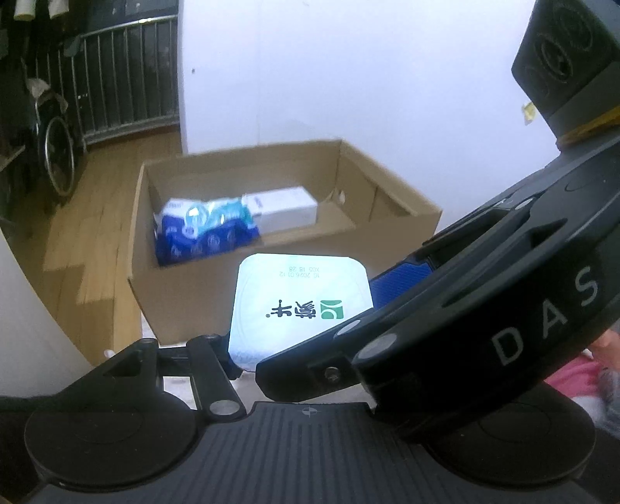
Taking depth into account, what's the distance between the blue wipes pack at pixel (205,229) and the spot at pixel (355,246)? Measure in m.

0.181

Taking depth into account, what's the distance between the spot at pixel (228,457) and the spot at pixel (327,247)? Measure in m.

0.232

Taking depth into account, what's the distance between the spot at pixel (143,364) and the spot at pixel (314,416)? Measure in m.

0.054

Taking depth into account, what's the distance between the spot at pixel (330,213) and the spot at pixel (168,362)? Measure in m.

0.388

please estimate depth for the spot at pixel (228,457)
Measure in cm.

4.5

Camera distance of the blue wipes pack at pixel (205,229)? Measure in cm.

33.7

